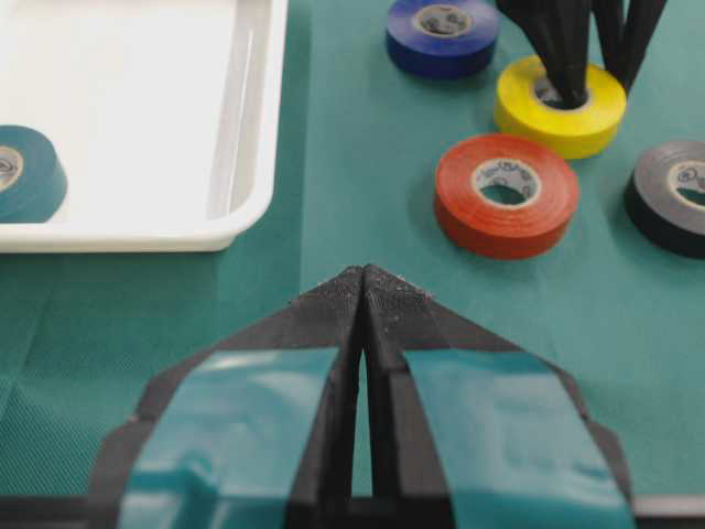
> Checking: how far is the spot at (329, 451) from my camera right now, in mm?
67 mm.
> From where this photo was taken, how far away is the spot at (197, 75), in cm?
43.1 cm.
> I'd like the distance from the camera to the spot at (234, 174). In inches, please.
14.6 in.
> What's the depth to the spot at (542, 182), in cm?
34.4 cm.
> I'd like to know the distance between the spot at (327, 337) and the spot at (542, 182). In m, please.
0.284 m.
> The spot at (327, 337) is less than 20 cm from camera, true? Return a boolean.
True
